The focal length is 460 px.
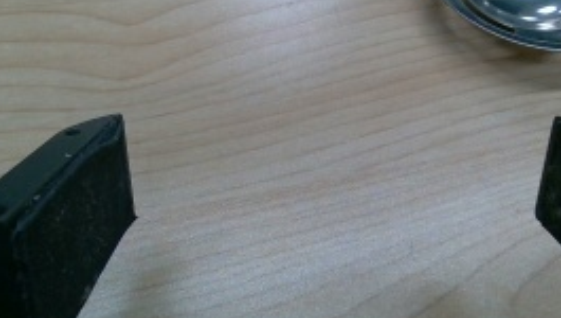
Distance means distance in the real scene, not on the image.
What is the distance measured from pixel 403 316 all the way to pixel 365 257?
16mm

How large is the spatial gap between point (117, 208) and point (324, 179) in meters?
0.060

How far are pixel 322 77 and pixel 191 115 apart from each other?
0.044m

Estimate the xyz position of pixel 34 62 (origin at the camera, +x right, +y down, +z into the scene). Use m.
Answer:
(-0.079, -0.031, 0.147)

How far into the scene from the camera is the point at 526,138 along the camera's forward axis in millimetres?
141

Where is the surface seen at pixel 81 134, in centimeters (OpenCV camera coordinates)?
(-3.5, -0.4, 8.2)

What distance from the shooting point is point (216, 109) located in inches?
5.54

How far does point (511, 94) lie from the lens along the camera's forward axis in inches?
5.92

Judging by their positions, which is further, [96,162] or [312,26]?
[312,26]

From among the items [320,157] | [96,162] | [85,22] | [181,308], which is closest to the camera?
[96,162]

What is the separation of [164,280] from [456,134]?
3.69 inches

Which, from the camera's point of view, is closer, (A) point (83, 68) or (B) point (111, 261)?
(B) point (111, 261)

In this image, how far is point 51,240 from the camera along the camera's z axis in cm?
6.7

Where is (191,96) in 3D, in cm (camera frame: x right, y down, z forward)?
(-2.8, -2.0, 14.3)

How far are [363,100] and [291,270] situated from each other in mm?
59

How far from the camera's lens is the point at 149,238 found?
119 millimetres

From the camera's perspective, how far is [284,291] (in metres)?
0.113

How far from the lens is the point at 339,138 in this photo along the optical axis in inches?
5.41

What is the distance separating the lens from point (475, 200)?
0.129 meters

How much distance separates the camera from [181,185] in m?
0.127

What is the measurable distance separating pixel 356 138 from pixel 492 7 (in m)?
0.074

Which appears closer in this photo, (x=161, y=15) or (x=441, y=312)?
(x=441, y=312)

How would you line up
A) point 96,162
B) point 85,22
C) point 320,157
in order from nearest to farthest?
point 96,162, point 320,157, point 85,22
